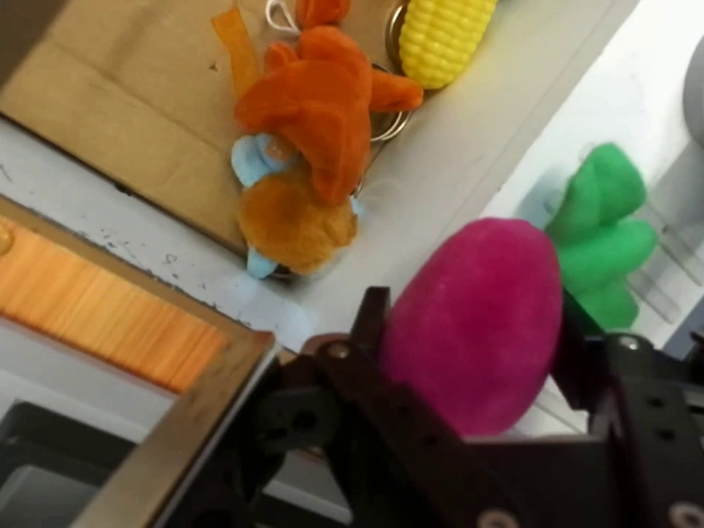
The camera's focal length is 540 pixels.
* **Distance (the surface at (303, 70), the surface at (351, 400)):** 11.9 centimetres
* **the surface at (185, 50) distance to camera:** 20.0 centimetres
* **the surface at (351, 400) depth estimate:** 9.8 centimetres
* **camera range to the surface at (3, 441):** 11.8 centimetres
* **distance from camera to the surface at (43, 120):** 19.1 centimetres
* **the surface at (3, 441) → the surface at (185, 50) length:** 14.2 centimetres
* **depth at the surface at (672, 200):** 18.4 centimetres
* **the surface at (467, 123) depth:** 20.1 centimetres
